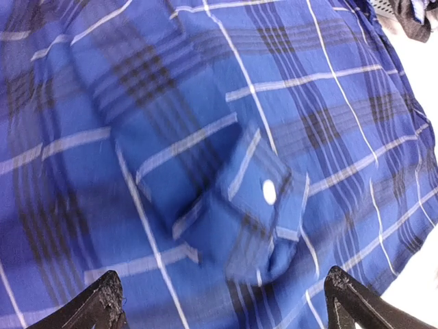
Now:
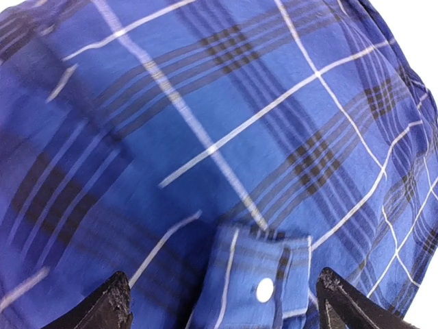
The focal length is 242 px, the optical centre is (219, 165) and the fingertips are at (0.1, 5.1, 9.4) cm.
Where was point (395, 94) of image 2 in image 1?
[394, 107]
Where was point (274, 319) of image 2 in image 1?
[272, 224]
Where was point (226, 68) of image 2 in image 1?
[272, 50]
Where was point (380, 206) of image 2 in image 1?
[368, 180]
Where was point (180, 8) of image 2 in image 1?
[249, 5]
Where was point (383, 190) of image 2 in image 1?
[373, 172]
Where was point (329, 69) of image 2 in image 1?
[343, 75]
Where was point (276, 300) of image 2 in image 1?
[276, 212]
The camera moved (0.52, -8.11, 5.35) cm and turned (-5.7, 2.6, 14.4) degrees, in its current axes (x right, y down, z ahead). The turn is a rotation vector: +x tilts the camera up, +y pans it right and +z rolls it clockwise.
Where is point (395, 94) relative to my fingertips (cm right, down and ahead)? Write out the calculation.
Same point in image 1: (394, 107)
Lens distortion: too large to triangulate
Estimated depth ≈ 20.6 cm
Right of the camera ≈ 19.0 cm
Down from the camera ≈ -7.6 cm
From the fingertips = (right, down, depth) - fingertips = (19.0, -7.6, 20.6) - (0.1, 5.1, 9.4) = (18.9, -12.7, 11.2) cm
Would closing now pinch that exact spot? no
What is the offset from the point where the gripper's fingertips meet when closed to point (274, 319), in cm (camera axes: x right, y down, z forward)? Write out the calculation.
Same point in image 1: (272, 224)
Lens distortion: too large to triangulate
Estimated depth ≈ 12.9 cm
Right of the camera ≈ 3.4 cm
Down from the camera ≈ 9.7 cm
From the fingertips = (right, down, depth) - fingertips = (3.4, 9.7, 12.9) - (0.1, 5.1, 9.4) = (3.3, 4.6, 3.5) cm
Would closing now pinch that exact spot? no
